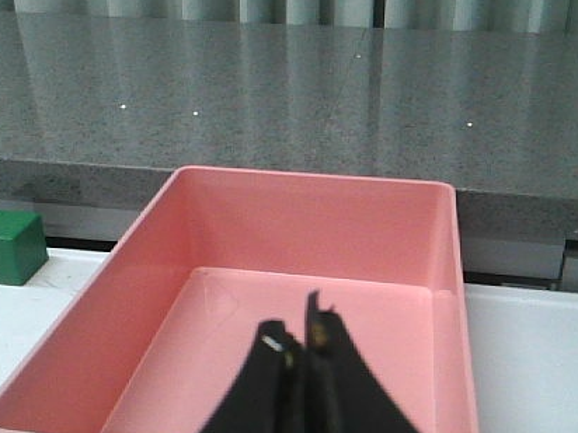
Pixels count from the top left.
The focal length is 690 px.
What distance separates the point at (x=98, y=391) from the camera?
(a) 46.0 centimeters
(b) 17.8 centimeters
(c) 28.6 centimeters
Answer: a
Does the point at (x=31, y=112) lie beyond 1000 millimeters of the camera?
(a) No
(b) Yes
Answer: a
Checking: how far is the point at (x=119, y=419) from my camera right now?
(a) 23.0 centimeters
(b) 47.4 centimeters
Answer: b
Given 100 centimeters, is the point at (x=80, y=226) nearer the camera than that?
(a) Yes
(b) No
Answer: a
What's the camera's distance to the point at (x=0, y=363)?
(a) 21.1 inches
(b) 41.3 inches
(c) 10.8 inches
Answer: a
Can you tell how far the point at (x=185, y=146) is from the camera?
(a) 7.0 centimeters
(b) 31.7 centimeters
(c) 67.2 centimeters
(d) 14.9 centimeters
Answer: c
